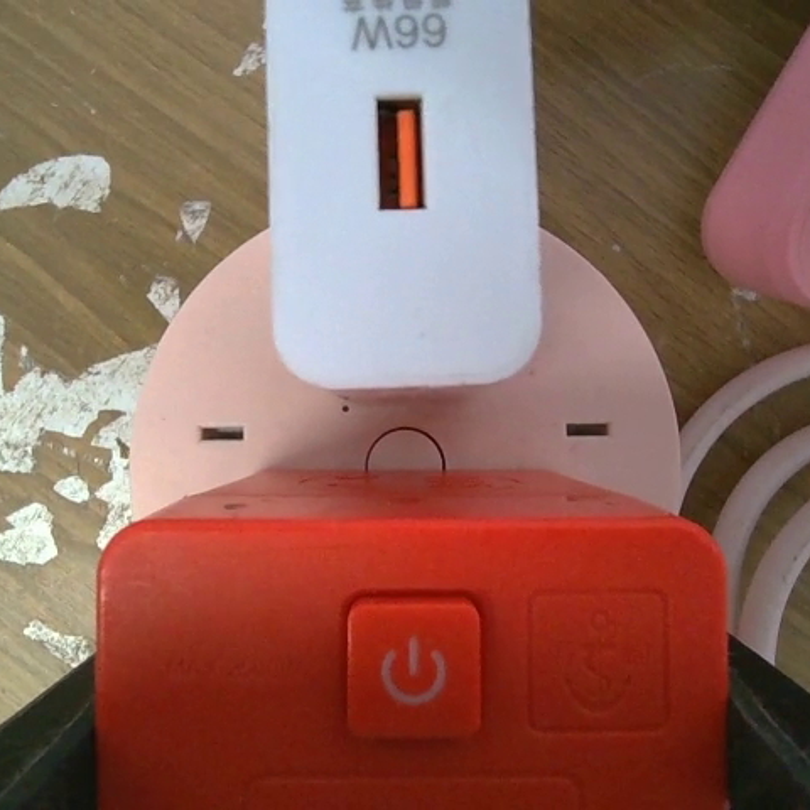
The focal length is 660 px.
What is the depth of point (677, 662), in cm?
6.1
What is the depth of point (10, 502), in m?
0.147
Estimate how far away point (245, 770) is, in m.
0.060
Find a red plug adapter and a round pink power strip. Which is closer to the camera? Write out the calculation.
Red plug adapter: at (486, 640), depth: about 6.0 cm
Round pink power strip: at (588, 414), depth: about 11.9 cm
Comparison: 6.0 < 11.9
Closer: red plug adapter
